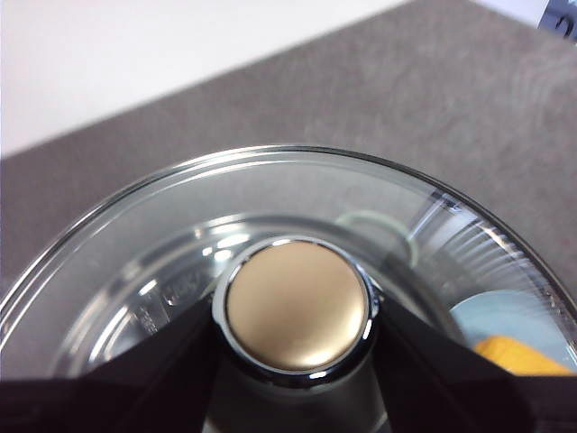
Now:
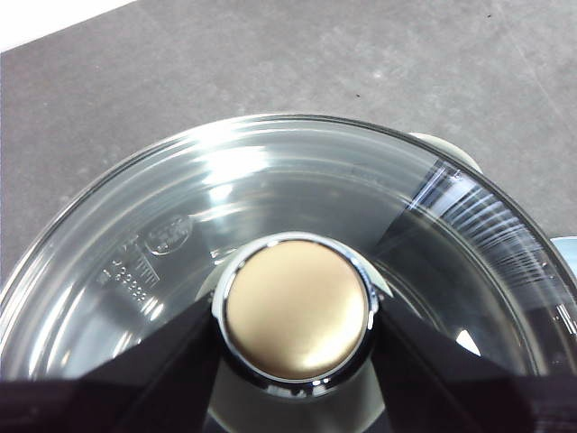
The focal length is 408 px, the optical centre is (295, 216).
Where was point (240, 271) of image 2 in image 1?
moved
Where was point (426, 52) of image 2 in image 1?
[391, 140]
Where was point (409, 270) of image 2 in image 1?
hidden
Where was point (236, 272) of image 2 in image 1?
moved
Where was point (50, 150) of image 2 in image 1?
hidden
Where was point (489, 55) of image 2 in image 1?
[442, 141]
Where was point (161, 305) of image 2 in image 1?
hidden
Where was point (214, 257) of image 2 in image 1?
hidden
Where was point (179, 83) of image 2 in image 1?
hidden
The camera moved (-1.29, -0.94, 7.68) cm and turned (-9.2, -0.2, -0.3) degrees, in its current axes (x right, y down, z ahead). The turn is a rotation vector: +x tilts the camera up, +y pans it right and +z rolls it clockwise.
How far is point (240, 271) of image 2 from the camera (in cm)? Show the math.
Match in image 1: it moved, so can't triangulate
Estimated depth ≈ 10.5 cm
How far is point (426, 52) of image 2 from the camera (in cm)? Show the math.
Match in image 1: (391, 140)
Lens distortion: small
With the camera's turn undone = (391, 140) rotated by (9.2, 0.2, 0.3) degrees = (397, 70)
Disparity in x = 397 − 426 = -29 px
Pixels from centre = 397 − 295 = 102 px
Depth = (focal length × move right − pixels from centre × move ahead) ÷ disparity = (408 × (-1.29) − 102 × 7.68) ÷ (-29) = (-526.32 − 783.36) ÷ (-29) = -1309.68 ÷ (-29) = 45.2 cm
